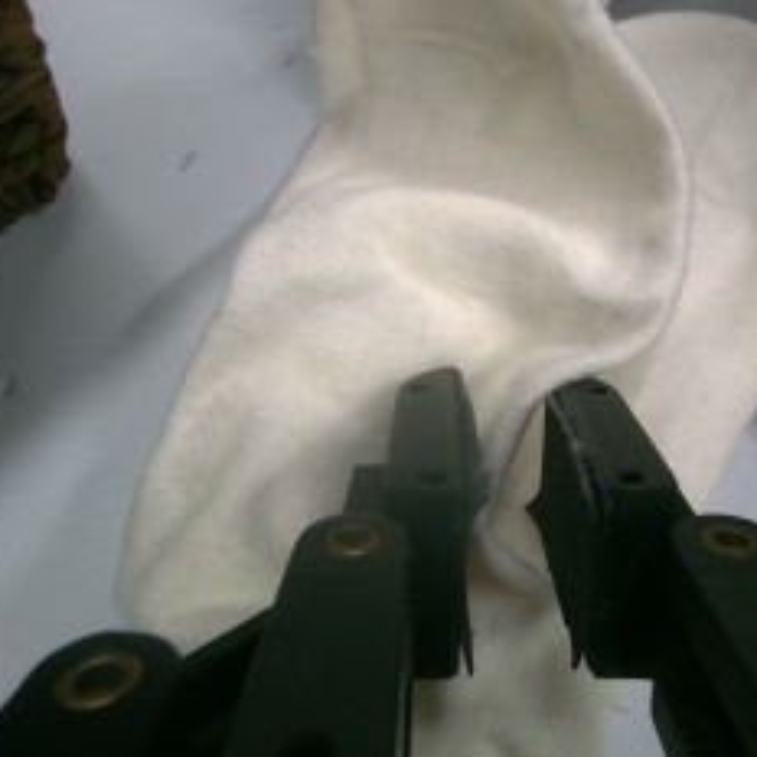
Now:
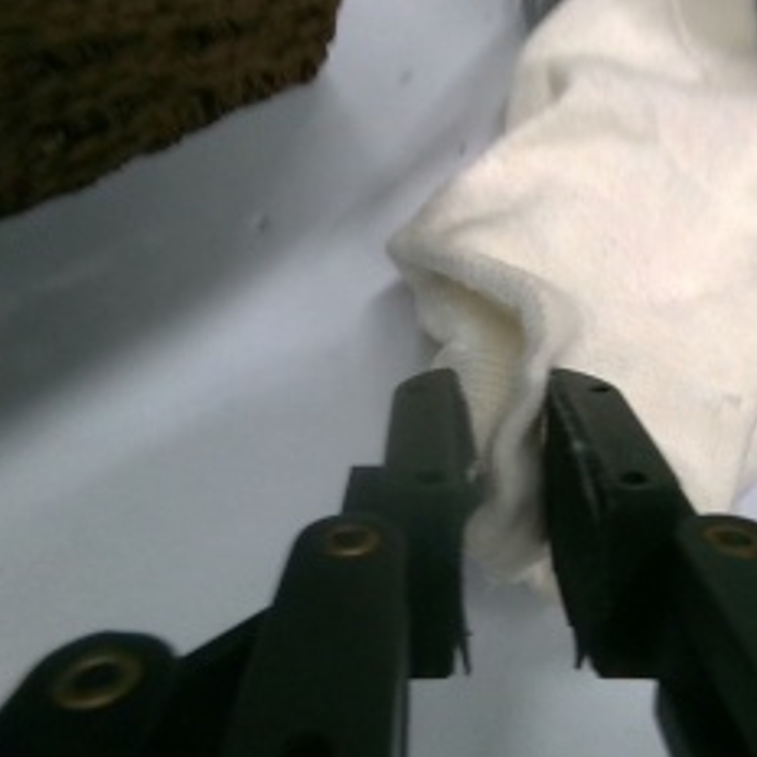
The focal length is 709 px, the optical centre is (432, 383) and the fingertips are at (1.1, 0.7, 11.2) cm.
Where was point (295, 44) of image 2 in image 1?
[7, 164]
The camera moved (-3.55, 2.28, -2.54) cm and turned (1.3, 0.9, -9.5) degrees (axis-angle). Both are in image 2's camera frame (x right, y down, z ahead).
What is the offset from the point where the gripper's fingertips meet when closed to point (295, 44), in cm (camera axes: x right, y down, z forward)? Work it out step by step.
Match in image 1: (7, 164)
Lens distortion: small
Without the rotation = (7, 164) rotated by (-1.3, -0.9, 9.5) degrees = (36, 112)
Shift in x = 36 − 295 = -259 px
Pixels from centre = 36 − 432 = -396 px
Depth = (focal length × move right − pixels from centre × move ahead) ÷ shift = (709 × (-3.55) − (-396) × (-2.54)) ÷ (-259) = (-2516.95 − 1005.84) ÷ (-259) = -3522.79 ÷ (-259) = 13.6 cm
Right of the camera = (x − centre x) × depth ÷ focal length = (295 − 432) × 13.6 ÷ 709 = -2.6 cm
Down from the camera = (y − centre y) × depth ÷ focal length = (44 − 383) × 13.6 ÷ 709 = -6.5 cm
From the fingertips = (right, down, depth) − fingertips = (-2.6, -6.5, 13.6) − (1.1, 0.7, 11.2) = (-3.7, -7.2, 2.4) cm
Between the fingers? no
